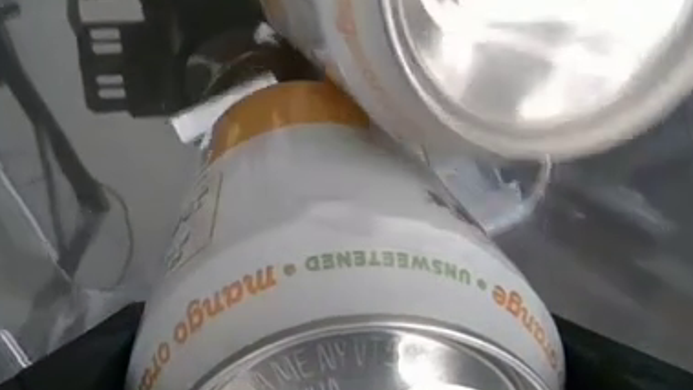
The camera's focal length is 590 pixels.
Looking at this photo, what's the depth of pixel <158, 37>?
A. 19cm
B. 38cm

A.

How far is pixel <587, 288> from where the picture was taken?
A. 13cm
B. 6cm
C. 54cm
D. 27cm

D.

depth of pixel <607, 242>
A. 26cm
B. 116cm
C. 55cm
D. 244cm

A.

What's the range from the camera to pixel <448, 6>?
A. 8cm
B. 4cm

A.

Give me the depth of pixel <629, 332>.
A. 55cm
B. 28cm

B.

Distance of pixel <589, 143> from the lens?
A. 3cm
B. 9cm
C. 6cm
D. 4cm

B.

